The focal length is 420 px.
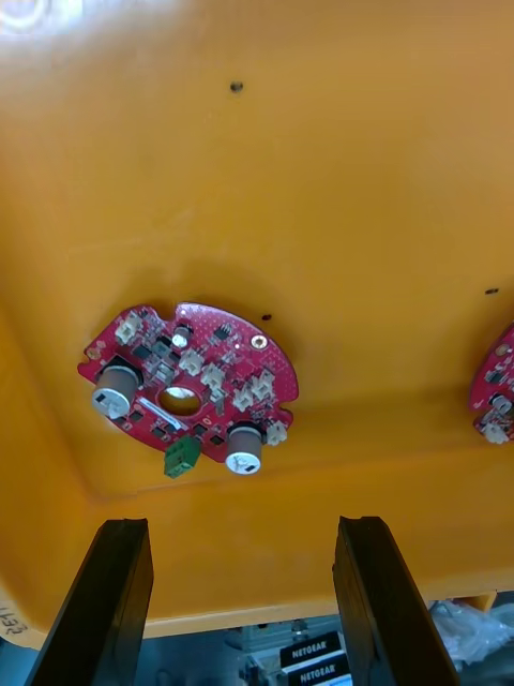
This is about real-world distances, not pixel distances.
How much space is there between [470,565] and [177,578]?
12.7cm

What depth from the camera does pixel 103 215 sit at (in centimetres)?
15.3

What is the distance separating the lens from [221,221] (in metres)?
0.156

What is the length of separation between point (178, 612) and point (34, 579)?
60 millimetres

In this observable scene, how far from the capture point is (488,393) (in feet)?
0.613

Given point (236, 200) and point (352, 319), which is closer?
point (236, 200)

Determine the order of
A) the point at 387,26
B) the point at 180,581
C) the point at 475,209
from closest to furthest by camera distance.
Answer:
the point at 387,26, the point at 475,209, the point at 180,581

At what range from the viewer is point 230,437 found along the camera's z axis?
0.626 ft

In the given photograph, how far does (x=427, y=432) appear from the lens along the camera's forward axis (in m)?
0.214

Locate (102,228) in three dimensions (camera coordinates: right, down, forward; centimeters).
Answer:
(-5.4, -3.8, 15.6)

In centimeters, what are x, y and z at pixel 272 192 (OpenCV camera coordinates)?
(0.9, -5.1, 15.2)

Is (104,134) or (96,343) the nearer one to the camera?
(104,134)

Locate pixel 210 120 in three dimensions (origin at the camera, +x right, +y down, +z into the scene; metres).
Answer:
(-0.012, -0.070, 0.139)

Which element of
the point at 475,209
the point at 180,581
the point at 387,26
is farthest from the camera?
the point at 180,581

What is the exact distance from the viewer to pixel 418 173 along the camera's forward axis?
0.151 meters

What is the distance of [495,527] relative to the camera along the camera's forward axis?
0.185 m

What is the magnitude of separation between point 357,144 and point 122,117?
80 millimetres

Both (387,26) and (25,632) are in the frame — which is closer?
(387,26)

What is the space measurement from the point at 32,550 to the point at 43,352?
0.271 ft

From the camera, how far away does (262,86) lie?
135mm

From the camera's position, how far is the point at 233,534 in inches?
7.94

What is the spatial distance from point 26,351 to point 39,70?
108mm

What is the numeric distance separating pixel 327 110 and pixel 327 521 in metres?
0.175
